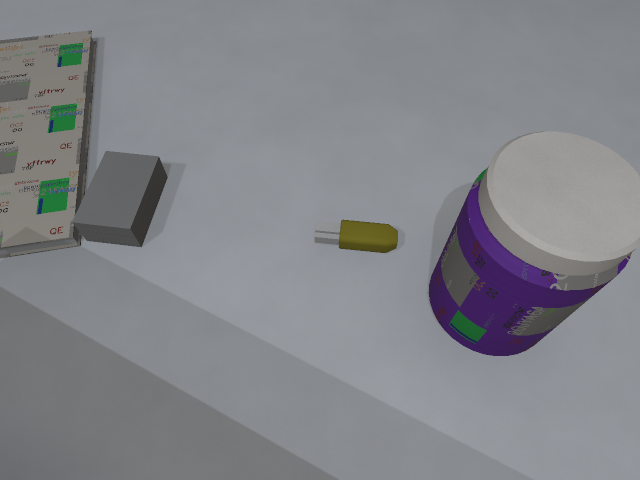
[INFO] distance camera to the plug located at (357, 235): 280 mm
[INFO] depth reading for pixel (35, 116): 333 mm
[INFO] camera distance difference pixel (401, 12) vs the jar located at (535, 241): 244 mm
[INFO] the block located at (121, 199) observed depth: 284 mm
